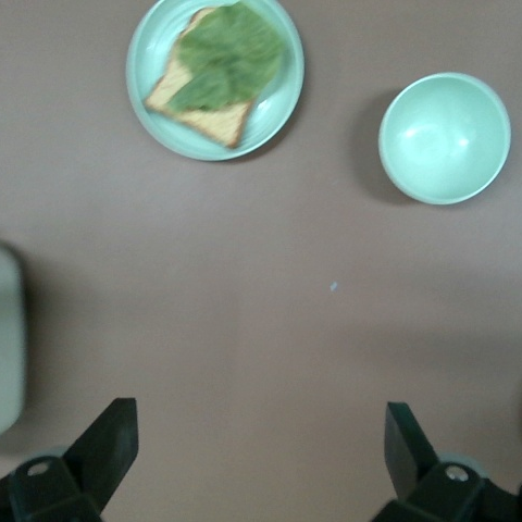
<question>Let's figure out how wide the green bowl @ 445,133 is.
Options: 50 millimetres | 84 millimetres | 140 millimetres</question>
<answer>140 millimetres</answer>
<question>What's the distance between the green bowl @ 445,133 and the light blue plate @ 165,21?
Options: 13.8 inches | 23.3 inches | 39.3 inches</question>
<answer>13.8 inches</answer>
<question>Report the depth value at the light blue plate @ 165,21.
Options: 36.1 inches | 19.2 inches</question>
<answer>19.2 inches</answer>
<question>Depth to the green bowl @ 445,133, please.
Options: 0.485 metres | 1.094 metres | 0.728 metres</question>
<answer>0.485 metres</answer>
